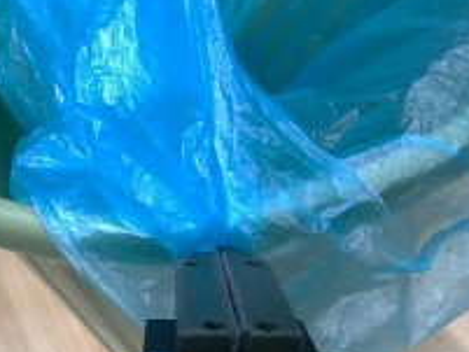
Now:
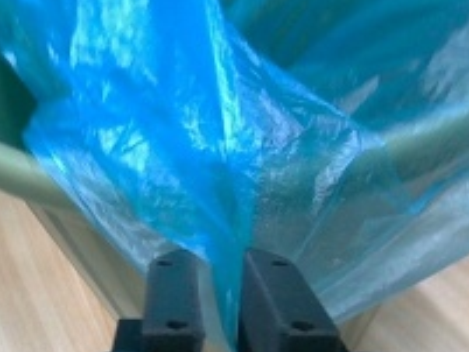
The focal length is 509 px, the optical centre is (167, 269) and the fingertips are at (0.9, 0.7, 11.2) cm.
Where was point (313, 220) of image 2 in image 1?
[309, 257]
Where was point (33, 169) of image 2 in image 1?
[15, 214]
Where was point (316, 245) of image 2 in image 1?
[314, 281]
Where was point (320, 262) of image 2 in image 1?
[322, 296]
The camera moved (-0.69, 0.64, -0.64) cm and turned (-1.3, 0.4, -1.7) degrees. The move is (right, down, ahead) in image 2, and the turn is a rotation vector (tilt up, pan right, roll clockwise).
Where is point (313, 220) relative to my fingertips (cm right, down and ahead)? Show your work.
In image 1: (309, 257)
Lens distortion: small
With the camera's turn undone = (309, 257) rotated by (1.3, -0.4, 1.7) degrees = (306, 250)
Parallax in y = 250 − 220 = 30 px
Pixels from centre = 250 − 269 = -19 px
Depth = (focal length × move down − pixels from centre × move ahead) ÷ parallax = (509 × 0.64 − (-19) × (-0.64)) ÷ 30 = (325.76 − 12.16) ÷ 30 = 313.6 ÷ 30 = 10.5 cm
Right of the camera = (x − centre x) × depth ÷ focal length = (313 − 167) × 10.5 ÷ 509 = 3.0 cm
Down from the camera = (y − centre y) × depth ÷ focal length = (220 − 269) × 10.5 ÷ 509 = -1.0 cm
Offset = (right, down, depth) − fingertips = (3.0, -1.0, 10.5) − (0.9, 0.7, 11.2) = (2.1, -1.7, -0.7) cm
Between the fingers? no
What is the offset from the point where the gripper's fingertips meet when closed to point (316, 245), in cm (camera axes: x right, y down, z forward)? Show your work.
In image 1: (314, 281)
Lens distortion: small
With the camera's turn undone = (314, 281) rotated by (1.3, -0.4, 1.7) degrees = (310, 274)
Parallax in y = 274 − 245 = 29 px
Pixels from centre = 274 − 269 = 5 px
Depth = (focal length × move down − pixels from centre × move ahead) ÷ parallax = (509 × 0.64 − 5 × (-0.64)) ÷ 29 = (325.76 − (-3.2)) ÷ 29 = 328.96 ÷ 29 = 11.3 cm
Right of the camera = (x − centre x) × depth ÷ focal length = (316 − 167) × 11.3 ÷ 509 = 3.3 cm
Down from the camera = (y − centre y) × depth ÷ focal length = (245 − 269) × 11.3 ÷ 509 = -0.5 cm
Offset = (right, down, depth) − fingertips = (3.3, -0.5, 11.3) − (0.9, 0.7, 11.2) = (2.4, -1.2, 0.1) cm
Between the fingers? maybe
